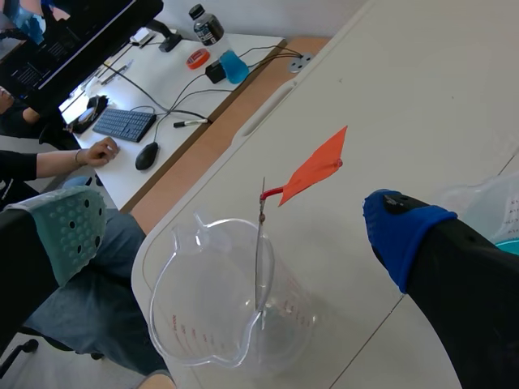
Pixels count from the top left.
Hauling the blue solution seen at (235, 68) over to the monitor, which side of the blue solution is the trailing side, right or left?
Right
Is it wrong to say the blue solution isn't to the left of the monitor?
No
